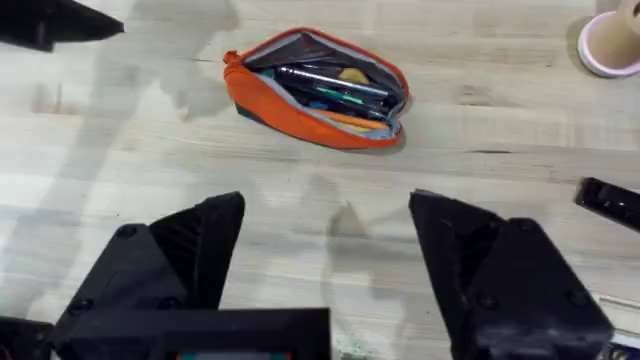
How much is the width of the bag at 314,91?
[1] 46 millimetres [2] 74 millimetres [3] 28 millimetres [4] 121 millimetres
4
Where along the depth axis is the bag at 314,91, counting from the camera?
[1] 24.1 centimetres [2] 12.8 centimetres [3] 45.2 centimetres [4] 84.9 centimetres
3
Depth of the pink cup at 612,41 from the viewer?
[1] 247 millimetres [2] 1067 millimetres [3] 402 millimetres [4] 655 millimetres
3
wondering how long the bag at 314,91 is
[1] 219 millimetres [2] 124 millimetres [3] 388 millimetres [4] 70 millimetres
1
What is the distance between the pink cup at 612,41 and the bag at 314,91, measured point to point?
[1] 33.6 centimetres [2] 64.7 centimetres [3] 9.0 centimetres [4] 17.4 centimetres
1
